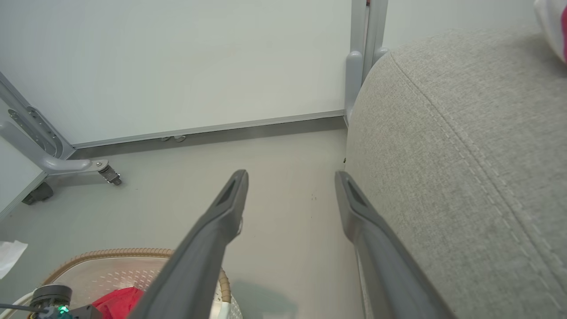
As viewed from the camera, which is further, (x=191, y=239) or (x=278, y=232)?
(x=278, y=232)

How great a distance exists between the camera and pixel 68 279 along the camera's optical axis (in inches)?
12.03

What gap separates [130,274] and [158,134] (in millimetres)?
473

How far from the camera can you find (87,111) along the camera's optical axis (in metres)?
0.632

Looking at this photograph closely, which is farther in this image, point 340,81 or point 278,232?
point 340,81

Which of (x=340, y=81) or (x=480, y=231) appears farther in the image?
(x=340, y=81)

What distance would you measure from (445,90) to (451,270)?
0.427ft

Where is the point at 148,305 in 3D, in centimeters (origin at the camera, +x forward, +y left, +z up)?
(5.3, 3.4, -3.6)

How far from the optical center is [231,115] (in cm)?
64.5

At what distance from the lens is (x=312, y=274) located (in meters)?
0.388

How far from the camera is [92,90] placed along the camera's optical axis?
0.586 m

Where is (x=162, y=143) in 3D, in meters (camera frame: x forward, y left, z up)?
(0.779, 0.438, 0.060)

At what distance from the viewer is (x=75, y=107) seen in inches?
24.50

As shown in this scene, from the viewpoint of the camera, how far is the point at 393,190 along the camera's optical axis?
0.169 m

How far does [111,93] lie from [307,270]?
68.6 centimetres

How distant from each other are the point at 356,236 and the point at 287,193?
1.472ft

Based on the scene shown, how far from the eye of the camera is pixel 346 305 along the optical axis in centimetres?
34.6

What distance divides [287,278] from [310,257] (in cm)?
5.6

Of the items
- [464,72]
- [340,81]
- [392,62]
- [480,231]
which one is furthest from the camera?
[340,81]

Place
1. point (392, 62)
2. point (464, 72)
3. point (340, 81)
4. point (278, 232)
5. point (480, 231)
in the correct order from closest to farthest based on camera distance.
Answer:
point (480, 231), point (464, 72), point (392, 62), point (278, 232), point (340, 81)

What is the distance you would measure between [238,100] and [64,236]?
0.580 meters

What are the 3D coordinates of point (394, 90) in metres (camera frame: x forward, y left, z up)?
(0.212, -0.110, 0.069)

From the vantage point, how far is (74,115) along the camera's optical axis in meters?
0.641
